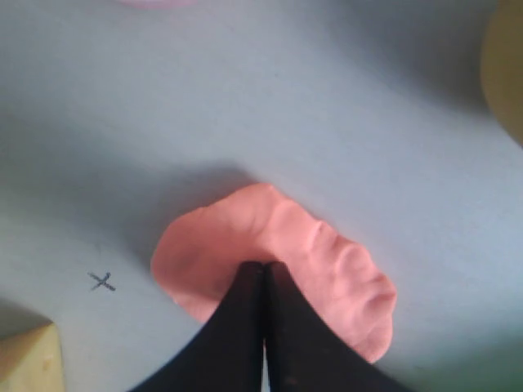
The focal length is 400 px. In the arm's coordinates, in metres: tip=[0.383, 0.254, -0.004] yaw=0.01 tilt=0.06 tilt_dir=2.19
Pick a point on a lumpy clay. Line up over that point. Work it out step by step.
Lumpy clay: pixel (328, 261)
Going straight down, the gripper lands at: (266, 259)
Error right in the image ≈ 0.020 m
Error up in the image ≈ 0.004 m
Image right, in the arm's axes = (cos(yaw), sin(yaw)) = (cos(0.01), sin(0.01)) = (1.000, 0.010)
Image up, in the arm's axes = (-sin(yaw), cos(yaw)) = (-0.010, 1.000)
Move = error right × image right + error up × image up = 0.020 × (1.000, 0.010) + 0.004 × (-0.010, 1.000) = (0.020, 0.004) m
New position = tip + move = (0.383, 0.254) + (0.020, 0.004) = (0.403, 0.258) m
Distance to move = √(0.020² + 0.004²) = 0.02040 m
Already lined up (within 0.02 m)? 0.02040 ≥ 0.02, so no
